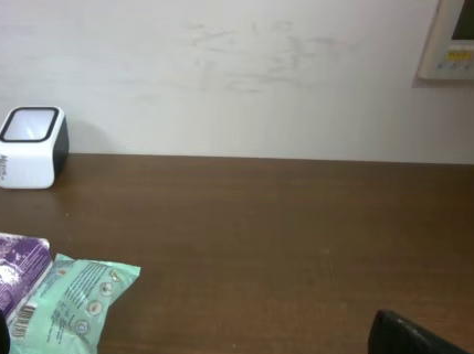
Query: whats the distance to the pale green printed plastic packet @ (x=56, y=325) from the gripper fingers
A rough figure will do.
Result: ~8 inches
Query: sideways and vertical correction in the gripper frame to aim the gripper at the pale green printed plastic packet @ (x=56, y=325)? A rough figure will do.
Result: 4 inches left and 5 inches down
